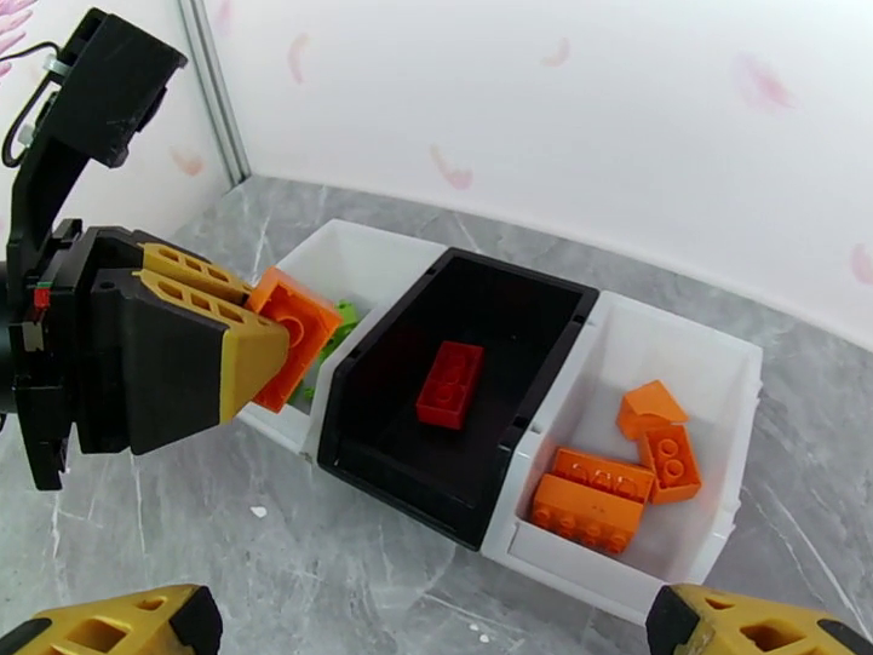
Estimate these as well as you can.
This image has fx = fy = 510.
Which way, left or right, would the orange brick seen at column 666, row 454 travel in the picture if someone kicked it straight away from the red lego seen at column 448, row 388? Right.
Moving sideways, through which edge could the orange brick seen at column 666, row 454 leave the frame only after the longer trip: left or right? Left.
